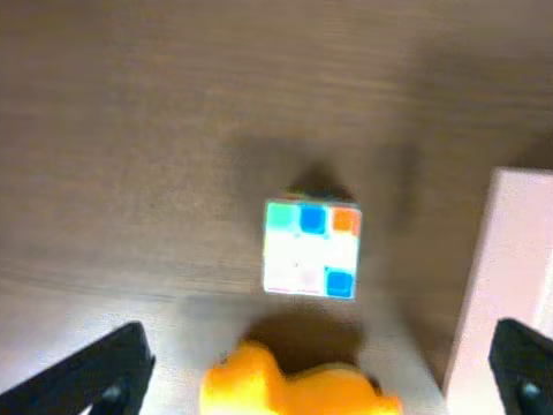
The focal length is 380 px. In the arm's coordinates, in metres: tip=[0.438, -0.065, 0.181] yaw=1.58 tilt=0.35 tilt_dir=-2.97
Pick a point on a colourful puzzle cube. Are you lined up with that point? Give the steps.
Colourful puzzle cube: pixel (312, 226)
Going straight down, the gripper lands at: (336, 242)
Gap right in the image: about -0.014 m
Gap up in the image: about 0.010 m
Image right, in the arm's axes = (cos(yaw), sin(yaw)) = (cos(1.58), sin(1.58)) = (-0.009, 1.000)
Image up, in the arm's axes = (-sin(yaw), cos(yaw)) = (-1.000, -0.009)
Move = gap right * image right + gap up * image up = -0.014 * (-0.009, 1.000) + 0.010 * (-1.000, -0.009) = (-0.010, -0.014) m
Target = tip + move = (0.438, -0.065) + (-0.010, -0.014) = (0.428, -0.079) m
Length of the move = sqrt((-0.010)^2 + (-0.014)^2) = 0.017 m
Lined up (within 0.02 m)? 0.017 < 0.02, so yes
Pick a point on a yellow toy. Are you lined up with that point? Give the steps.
Yellow toy: pixel (245, 387)
Going straight down, the gripper lands at: (336, 242)
Gap right in the image: about -0.059 m
Gap up in the image: about -0.101 m
Image right, in the arm's axes = (cos(yaw), sin(yaw)) = (cos(1.58), sin(1.58)) = (-0.009, 1.000)
Image up, in the arm's axes = (-sin(yaw), cos(yaw)) = (-1.000, -0.009)
Move = gap right * image right + gap up * image up = -0.059 * (-0.009, 1.000) + (-0.101) * (-1.000, -0.009) = (0.102, -0.058) m
Target = tip + move = (0.438, -0.065) + (0.102, -0.058) = (0.540, -0.123) m
Length of the move = sqrt(0.102^2 + (-0.058)^2) = 0.117 m
Lined up (within 0.02 m)? 0.117 >= 0.02, so no
